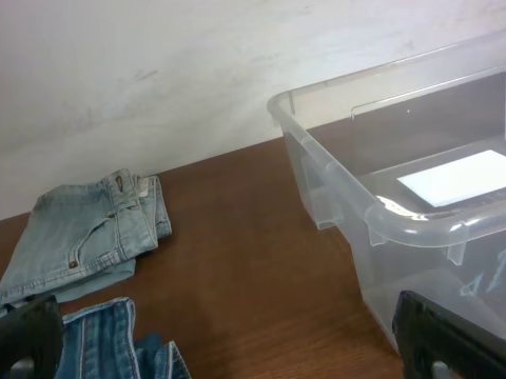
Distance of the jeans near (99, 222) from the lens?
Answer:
About 471 millimetres.
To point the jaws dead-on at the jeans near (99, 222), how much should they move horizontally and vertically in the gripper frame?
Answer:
181 millimetres left and 175 millimetres down.
